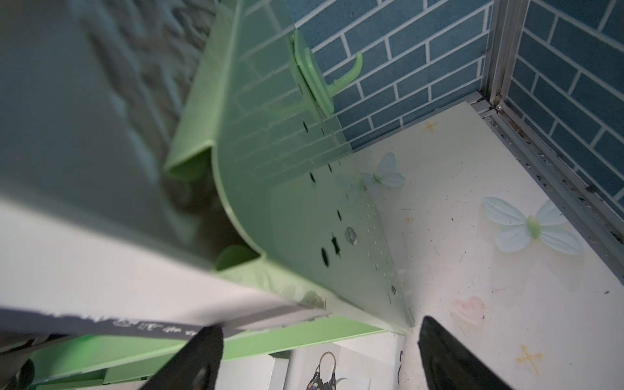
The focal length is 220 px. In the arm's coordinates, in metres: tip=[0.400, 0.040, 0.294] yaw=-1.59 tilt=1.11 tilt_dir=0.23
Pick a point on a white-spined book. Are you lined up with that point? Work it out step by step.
White-spined book: pixel (84, 169)
Spot straight below the gripper: (314, 330)
Error right in the picture ≈ 0.008 m (measured parallel to the ground, though from here the point appears left of the landing spot)
Error up in the picture ≈ 0.012 m
Picture right, in the arm's axes = (cos(yaw), sin(yaw)) = (cos(-1.59), sin(-1.59)) = (-0.019, -1.000)
Picture up, in the arm's axes = (-sin(yaw), cos(yaw)) = (1.000, -0.019)
Move = error right · picture right + error up · picture up = 0.008 · (-0.019, -1.000) + 0.012 · (1.000, -0.019) = (0.012, -0.008) m
New position = tip + move = (0.400, 0.040) + (0.012, -0.008) = (0.412, 0.032) m
Distance to move = √(0.012² + (-0.008)²) = 0.014 m
Lined up (within 0.02 m)? 0.014 < 0.02, so yes
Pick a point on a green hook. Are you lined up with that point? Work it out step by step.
Green hook: pixel (318, 79)
Spot straight below the gripper: (314, 330)
Error right in the picture ≈ 0.016 m
Error up in the picture ≈ 0.135 m
Picture right, in the arm's axes = (cos(yaw), sin(yaw)) = (cos(-1.59), sin(-1.59)) = (-0.019, -1.000)
Picture up, in the arm's axes = (-sin(yaw), cos(yaw)) = (1.000, -0.019)
Move = error right · picture right + error up · picture up = 0.016 · (-0.019, -1.000) + 0.135 · (1.000, -0.019) = (0.135, -0.019) m
New position = tip + move = (0.400, 0.040) + (0.135, -0.019) = (0.535, 0.021) m
Distance to move = √(0.135² + (-0.019)²) = 0.136 m
Lined up (within 0.02 m)? 0.136 ≥ 0.02, so no
